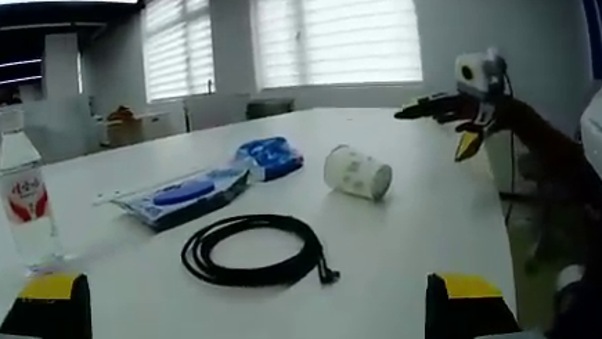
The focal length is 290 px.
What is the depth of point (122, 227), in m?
0.355
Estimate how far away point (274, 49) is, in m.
2.921
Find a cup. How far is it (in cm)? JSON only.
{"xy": [354, 172], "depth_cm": 39.1}
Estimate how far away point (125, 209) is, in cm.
37.7
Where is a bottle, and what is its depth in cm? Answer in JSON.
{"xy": [18, 161], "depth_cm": 21.1}
